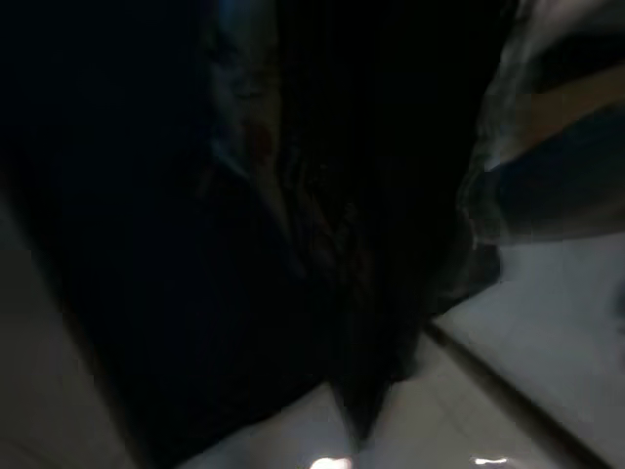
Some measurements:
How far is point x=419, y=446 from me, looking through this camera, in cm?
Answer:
92.4 cm
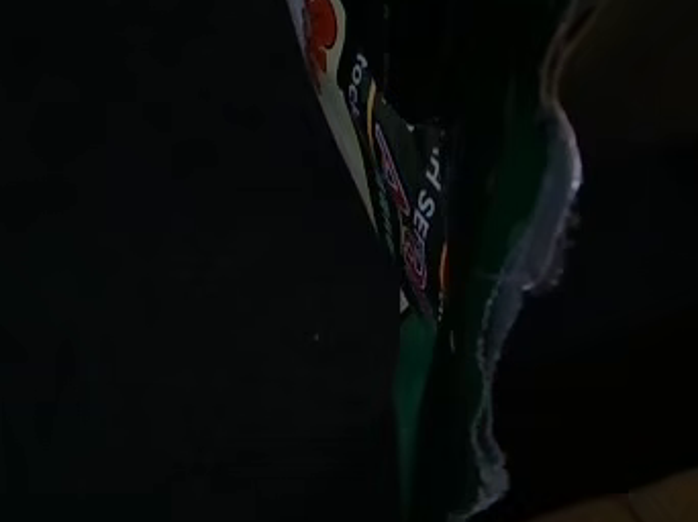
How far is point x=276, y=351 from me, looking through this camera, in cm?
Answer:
62.8 cm
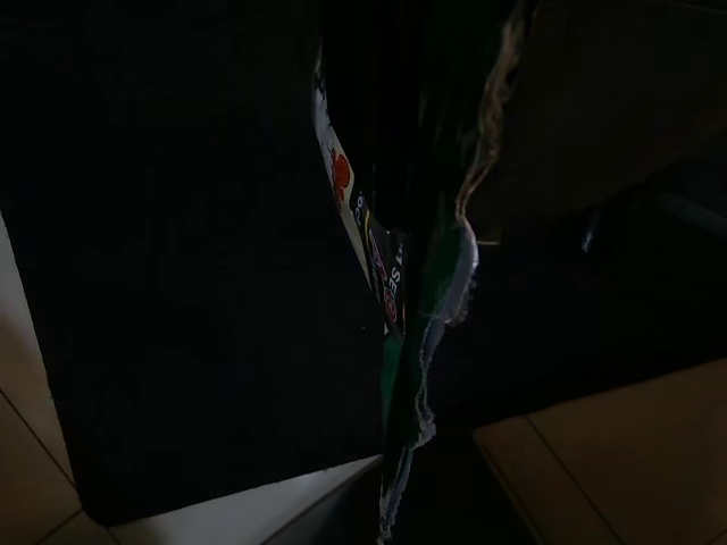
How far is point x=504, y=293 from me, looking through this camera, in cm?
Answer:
63.6 cm
